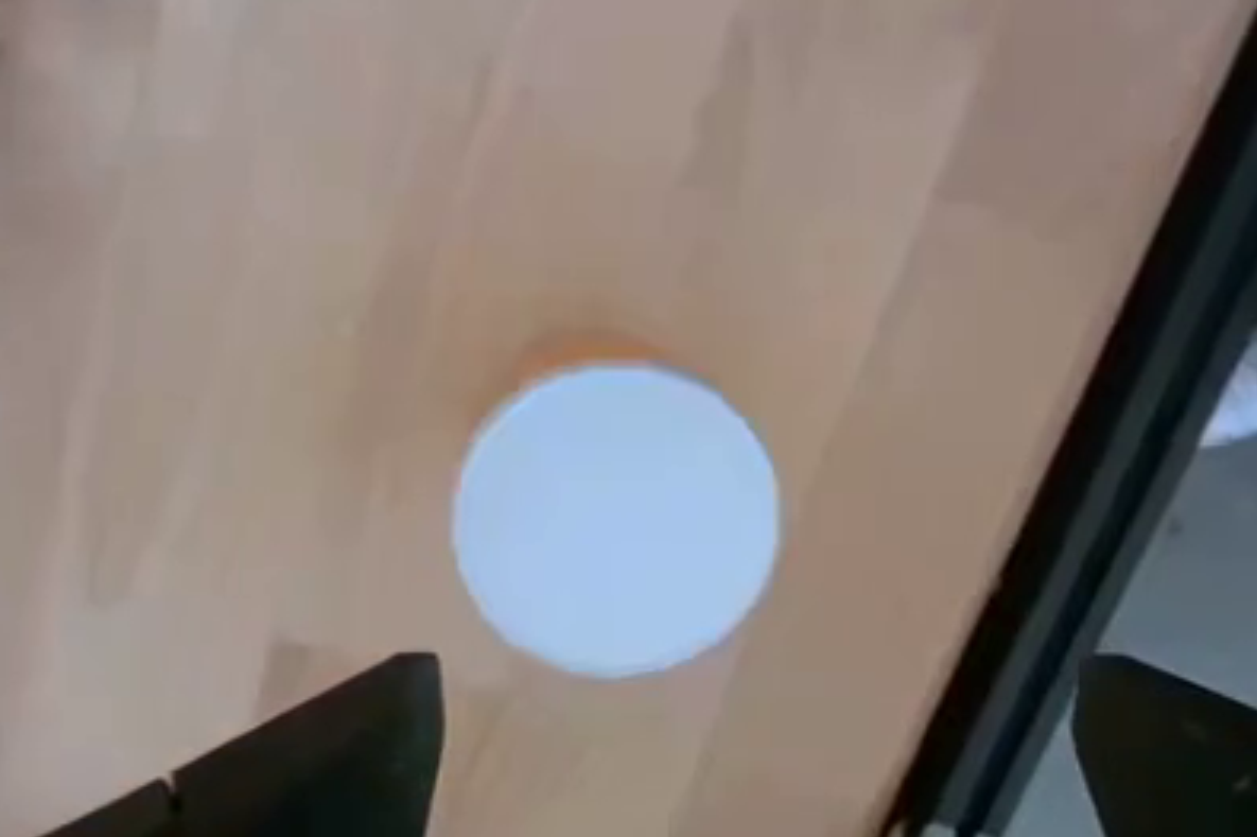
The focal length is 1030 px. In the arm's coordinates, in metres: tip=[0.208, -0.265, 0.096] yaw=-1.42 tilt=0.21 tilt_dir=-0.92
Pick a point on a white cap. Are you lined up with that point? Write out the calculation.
White cap: pixel (615, 485)
Going straight down, the gripper lands at: (656, 588)
Error right in the image ≈ -0.006 m
Error up in the image ≈ 0.015 m
Image right, in the arm's axes = (cos(yaw), sin(yaw)) = (cos(-1.42), sin(-1.42)) = (0.150, -0.989)
Image up, in the arm's axes = (-sin(yaw), cos(yaw)) = (0.989, 0.150)
Move = error right * image right + error up * image up = -0.006 * (0.150, -0.989) + 0.015 * (0.989, 0.150) = (0.014, 0.008) m
Target = tip + move = (0.208, -0.265) + (0.014, 0.008) = (0.222, -0.257) m
Length of the move = sqrt(0.014^2 + 0.008^2) = 0.016 m
Lined up (within 0.02 m)? 0.016 < 0.02, so yes
